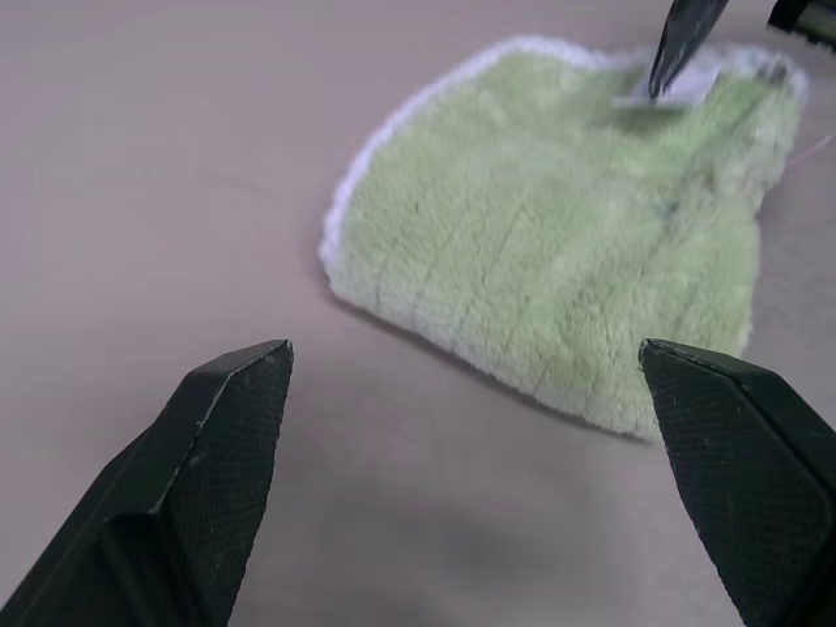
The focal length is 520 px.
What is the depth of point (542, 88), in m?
0.203
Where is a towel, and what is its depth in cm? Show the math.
Location: (576, 248)
Endpoints: (355, 159), (758, 257)
Size in pixels = sqrt((758 - 355)^2 + (257 - 159)^2) = 415 px
Real size: about 12.4 cm
Distance = focal length * real size / size in pixels = 520 * 12.4 / 415 = 15.5 cm
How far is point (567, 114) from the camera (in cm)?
19.6
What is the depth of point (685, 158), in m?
0.177
